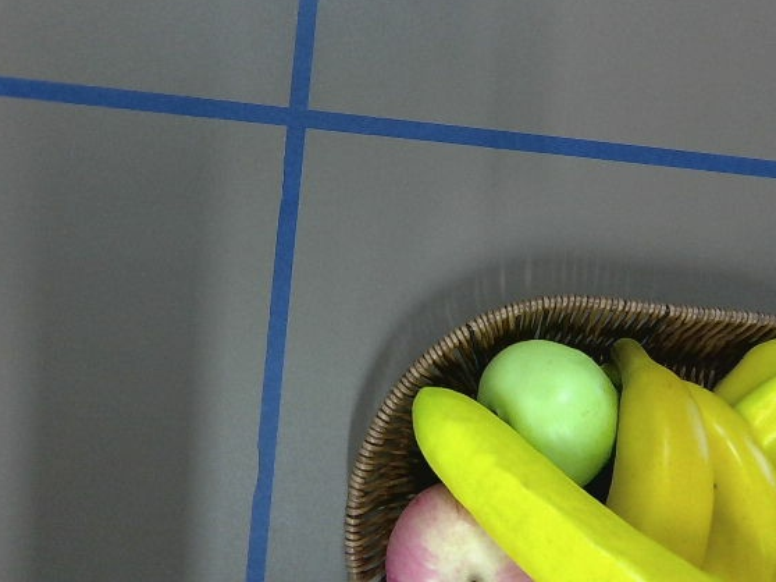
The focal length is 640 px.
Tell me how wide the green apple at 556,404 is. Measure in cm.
6.5 cm

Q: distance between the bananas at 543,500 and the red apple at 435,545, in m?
0.057 m

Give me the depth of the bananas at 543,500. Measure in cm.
25.8 cm

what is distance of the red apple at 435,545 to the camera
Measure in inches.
11.2 in

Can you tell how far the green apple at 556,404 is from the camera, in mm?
295 mm

